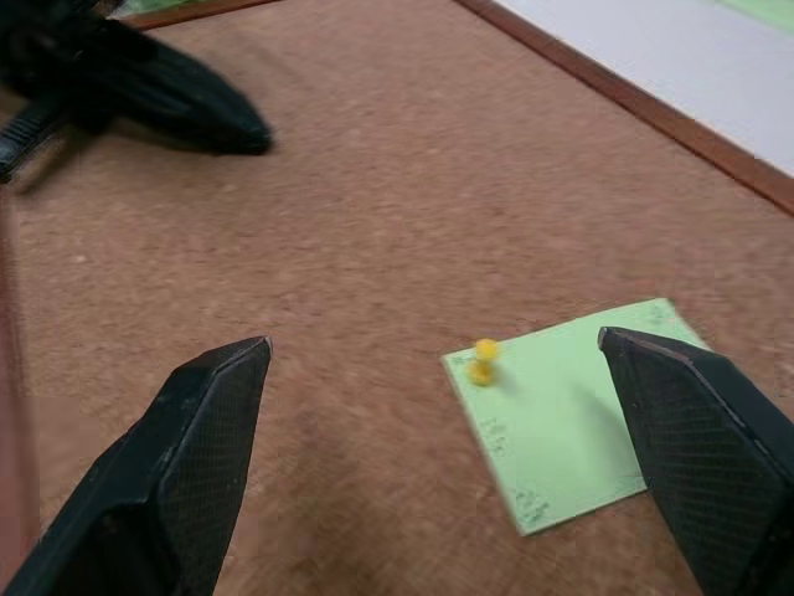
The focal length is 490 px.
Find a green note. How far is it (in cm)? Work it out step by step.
Pixel: (547, 422)
Opposite edges: (562, 324), (628, 495)
Apparent size = √((628 − 562)² + (495 − 324)²) = 183 px
Real size ≈ 5.1 cm
Distance = focal length × real size / apparent size = 490 × 5.1 / 183 = 13.7 cm
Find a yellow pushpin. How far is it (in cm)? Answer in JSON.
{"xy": [480, 371], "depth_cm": 13.5}
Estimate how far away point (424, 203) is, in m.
0.185
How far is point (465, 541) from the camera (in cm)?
11.3
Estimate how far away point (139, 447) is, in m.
0.064
